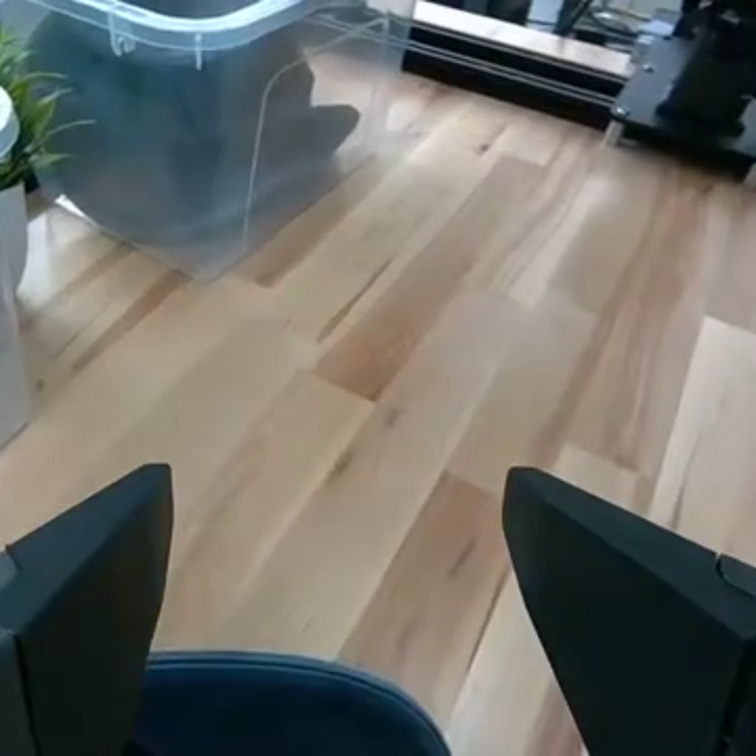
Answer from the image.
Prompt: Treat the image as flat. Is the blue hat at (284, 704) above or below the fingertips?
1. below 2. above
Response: 1

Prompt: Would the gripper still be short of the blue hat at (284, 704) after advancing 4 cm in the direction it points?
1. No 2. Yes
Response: 2

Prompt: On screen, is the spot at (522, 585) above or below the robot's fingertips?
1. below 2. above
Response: 1

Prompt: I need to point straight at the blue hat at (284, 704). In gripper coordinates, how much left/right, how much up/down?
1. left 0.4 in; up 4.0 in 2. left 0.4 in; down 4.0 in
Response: 2

